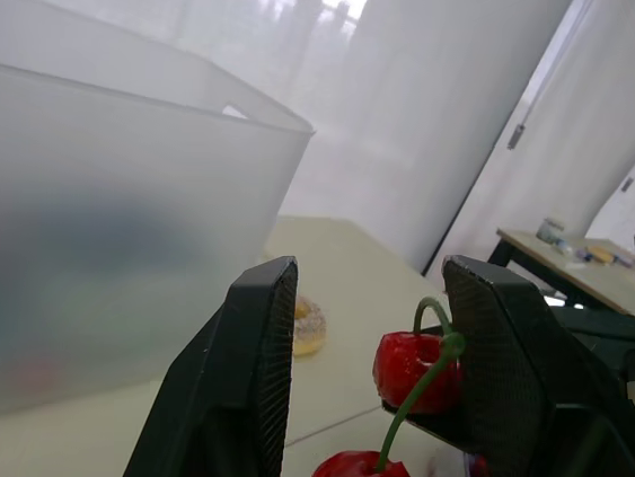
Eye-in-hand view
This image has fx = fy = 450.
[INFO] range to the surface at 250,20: 68.9 cm
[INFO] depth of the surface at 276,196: 33.9 cm
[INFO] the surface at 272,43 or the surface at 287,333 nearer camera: the surface at 287,333
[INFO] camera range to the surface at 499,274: 8.0 cm
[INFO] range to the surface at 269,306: 7.2 cm
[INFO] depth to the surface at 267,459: 6.6 cm
